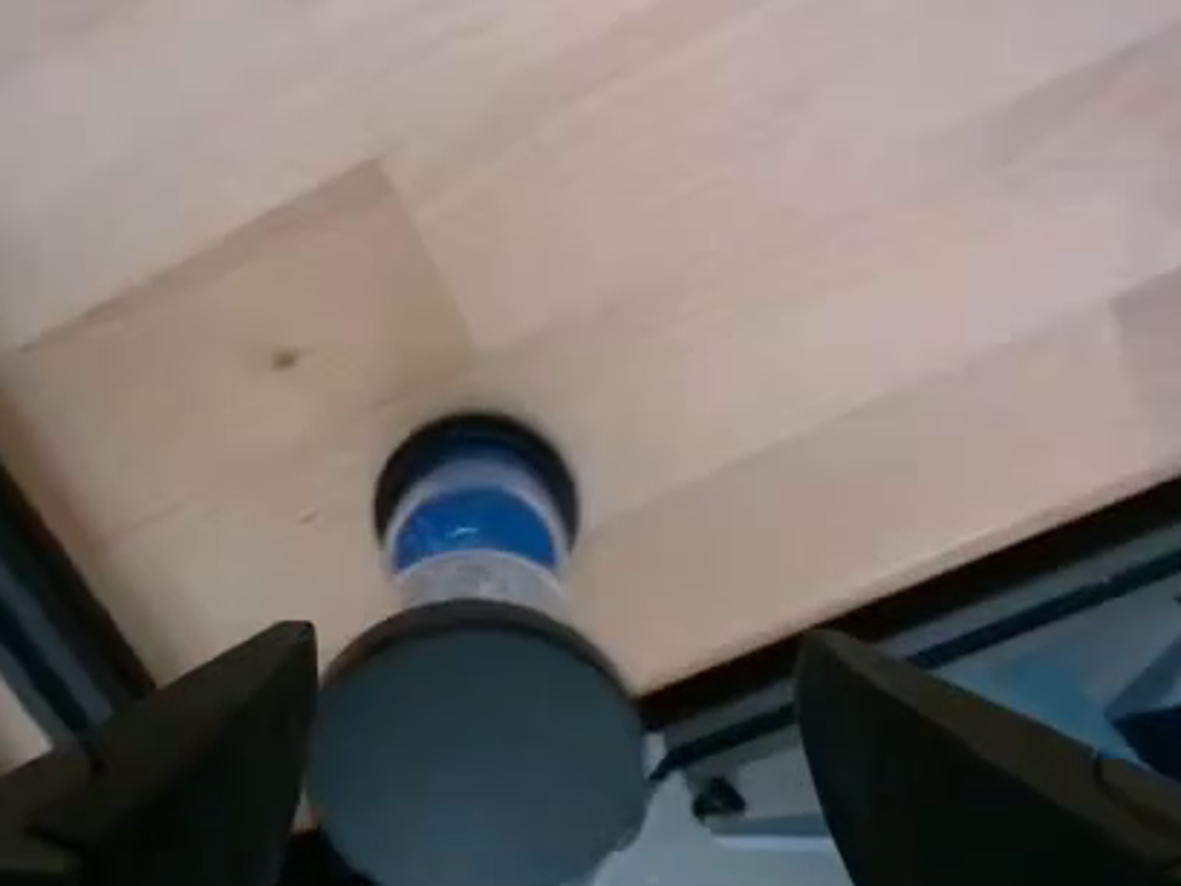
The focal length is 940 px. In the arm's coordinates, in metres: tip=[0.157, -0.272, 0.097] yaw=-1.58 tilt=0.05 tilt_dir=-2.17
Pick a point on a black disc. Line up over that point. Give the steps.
Black disc: pixel (477, 786)
Where the gripper would land: (540, 620)
Gap right in the picture ≈ -0.008 m
Gap up in the picture ≈ -0.024 m
Picture right, in the arm's axes = (cos(yaw), sin(yaw)) = (cos(-1.58), sin(-1.58)) = (-0.009, -1.000)
Picture up, in the arm's axes = (-sin(yaw), cos(yaw)) = (1.000, -0.009)
Move = gap right × picture right + gap up × picture up = -0.008 × (-0.009, -1.000) + (-0.024) × (1.000, -0.009) = (-0.024, 0.008) m
Goal = tip + move = (0.157, -0.272) + (-0.024, 0.008) = (0.133, -0.264) m
Length of the move = √((-0.024)² + 0.008²) = 0.025 m
Lined up to begin with (within 0.02 m)? 0.025 ≥ 0.02, so no
